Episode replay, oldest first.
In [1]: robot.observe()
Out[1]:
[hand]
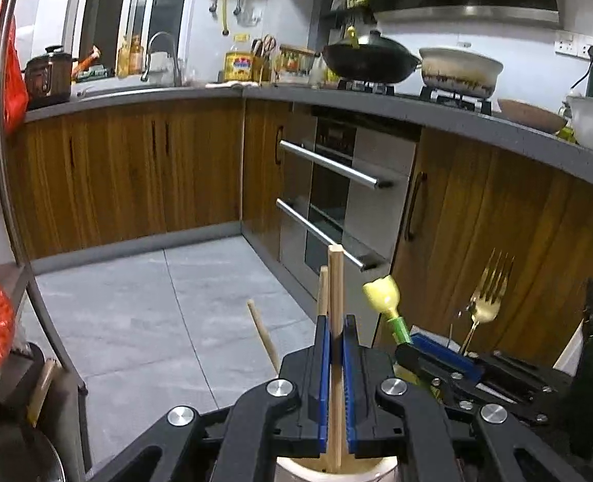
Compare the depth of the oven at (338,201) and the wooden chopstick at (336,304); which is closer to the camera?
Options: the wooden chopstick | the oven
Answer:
the wooden chopstick
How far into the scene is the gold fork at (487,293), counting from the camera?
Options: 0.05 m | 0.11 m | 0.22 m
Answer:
0.22 m
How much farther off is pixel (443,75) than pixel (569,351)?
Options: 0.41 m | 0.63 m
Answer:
0.41 m
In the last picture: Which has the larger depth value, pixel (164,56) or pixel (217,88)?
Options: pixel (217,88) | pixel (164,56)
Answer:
pixel (164,56)
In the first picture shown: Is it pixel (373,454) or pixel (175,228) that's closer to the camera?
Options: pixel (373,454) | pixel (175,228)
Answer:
pixel (373,454)
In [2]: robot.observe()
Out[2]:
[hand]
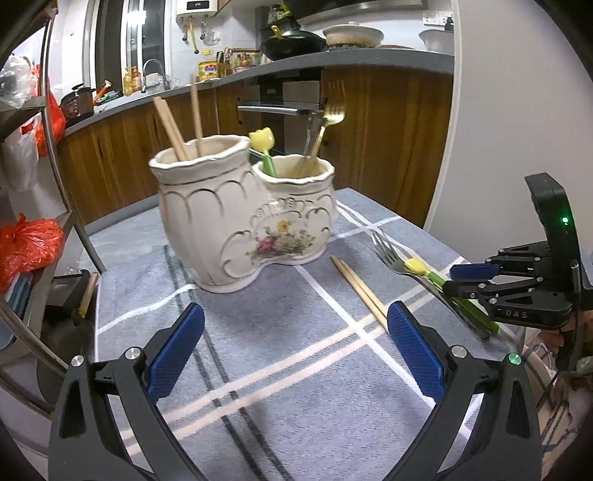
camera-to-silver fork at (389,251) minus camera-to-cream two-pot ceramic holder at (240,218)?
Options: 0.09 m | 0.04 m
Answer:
0.09 m
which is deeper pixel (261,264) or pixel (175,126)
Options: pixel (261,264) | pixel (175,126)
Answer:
pixel (261,264)
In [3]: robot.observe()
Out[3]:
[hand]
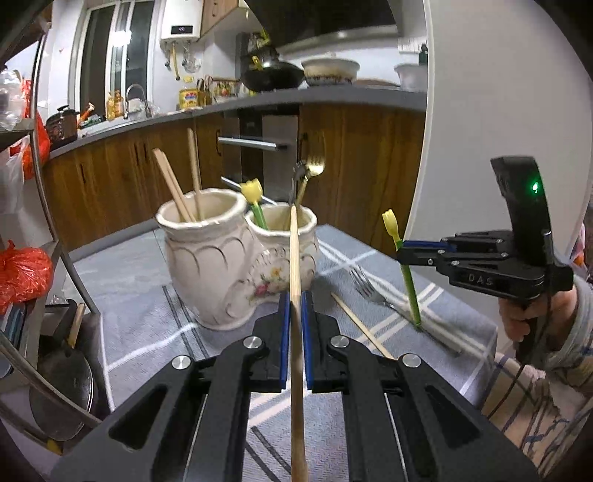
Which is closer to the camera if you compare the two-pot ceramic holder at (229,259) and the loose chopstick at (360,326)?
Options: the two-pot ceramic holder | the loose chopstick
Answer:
the two-pot ceramic holder
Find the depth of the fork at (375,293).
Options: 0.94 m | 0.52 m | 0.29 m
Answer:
0.29 m
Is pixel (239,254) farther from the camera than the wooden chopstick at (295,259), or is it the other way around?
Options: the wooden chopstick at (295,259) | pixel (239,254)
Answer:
pixel (239,254)
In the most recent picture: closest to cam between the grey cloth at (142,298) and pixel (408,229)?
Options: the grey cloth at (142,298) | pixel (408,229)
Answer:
the grey cloth at (142,298)
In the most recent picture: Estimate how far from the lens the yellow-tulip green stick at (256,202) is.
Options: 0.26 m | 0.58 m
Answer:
0.26 m
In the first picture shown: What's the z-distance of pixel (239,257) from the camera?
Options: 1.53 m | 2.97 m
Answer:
1.53 m
